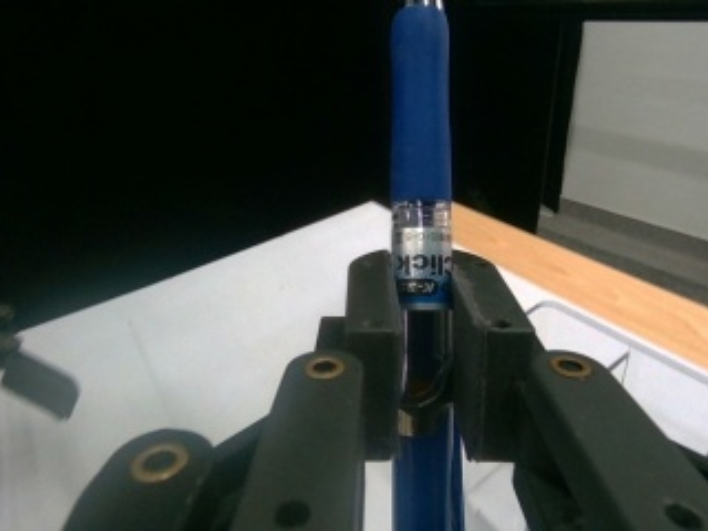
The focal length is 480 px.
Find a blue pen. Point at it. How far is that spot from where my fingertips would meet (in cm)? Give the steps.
Where the fingertips would meet: pixel (413, 292), depth ≈ 11.2 cm
Blue pen: pixel (425, 465), depth ≈ 8.8 cm
Ahead = object depth - fingertip depth = 8.8 - 11.2 = -2.4 cm
Right of the fingertips ≈ 0.1 cm
Down from the fingertips ≈ 3.1 cm
Total distance = √(ahead² + right² + down²) = √((-2.4)² + 0.1² + 3.1²) = 3.9 cm
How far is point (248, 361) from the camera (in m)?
0.365
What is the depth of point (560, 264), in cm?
47.6
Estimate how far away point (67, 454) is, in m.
0.304
